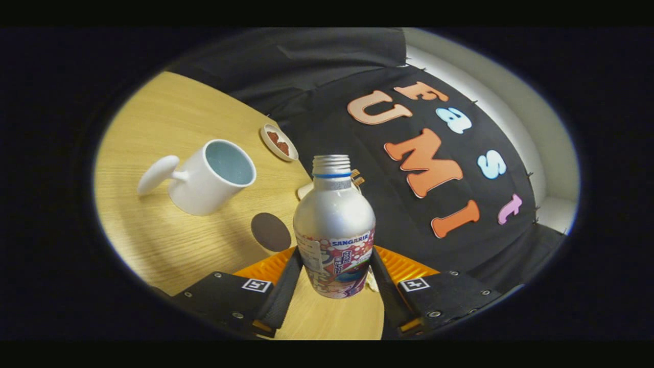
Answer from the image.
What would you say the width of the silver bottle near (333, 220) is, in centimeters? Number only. 5.8
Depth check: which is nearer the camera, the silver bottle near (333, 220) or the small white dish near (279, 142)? silver bottle
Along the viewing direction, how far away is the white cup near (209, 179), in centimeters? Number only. 11.8
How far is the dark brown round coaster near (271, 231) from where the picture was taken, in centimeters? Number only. 28.2
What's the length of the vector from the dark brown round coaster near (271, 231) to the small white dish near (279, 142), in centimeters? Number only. 38.5
